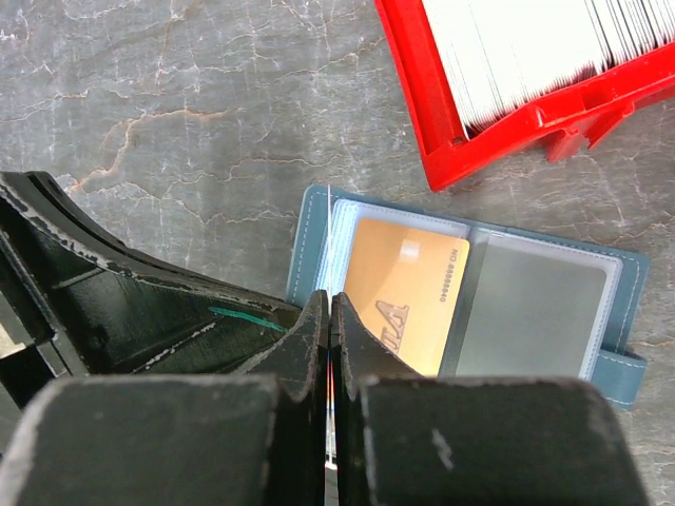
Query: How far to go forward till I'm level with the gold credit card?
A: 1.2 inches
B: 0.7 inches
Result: A
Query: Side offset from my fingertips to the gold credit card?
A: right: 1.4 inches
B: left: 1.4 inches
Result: A
